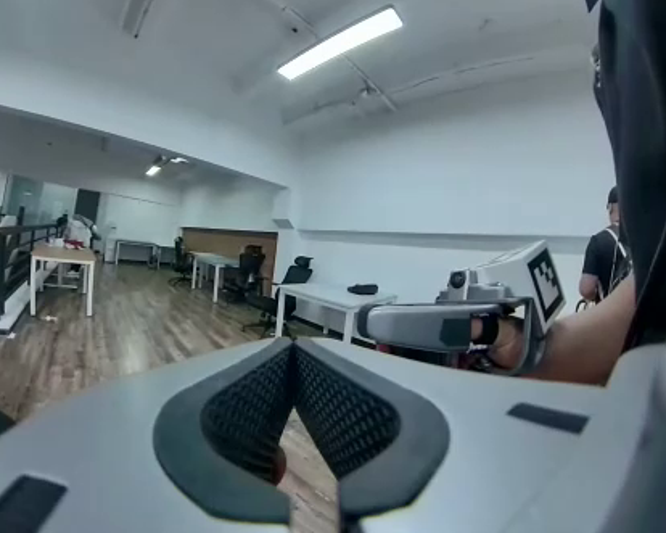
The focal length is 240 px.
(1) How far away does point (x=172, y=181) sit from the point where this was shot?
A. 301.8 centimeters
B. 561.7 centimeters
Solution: B. 561.7 centimeters
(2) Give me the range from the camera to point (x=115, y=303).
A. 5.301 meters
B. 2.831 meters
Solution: B. 2.831 meters
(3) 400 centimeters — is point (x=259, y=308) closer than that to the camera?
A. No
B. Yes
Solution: B. Yes
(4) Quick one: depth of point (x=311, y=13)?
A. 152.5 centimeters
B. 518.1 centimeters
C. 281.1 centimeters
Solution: A. 152.5 centimeters
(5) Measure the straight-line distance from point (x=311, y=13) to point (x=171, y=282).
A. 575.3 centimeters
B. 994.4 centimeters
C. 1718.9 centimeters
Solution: A. 575.3 centimeters
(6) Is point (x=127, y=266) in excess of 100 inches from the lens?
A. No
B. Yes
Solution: B. Yes
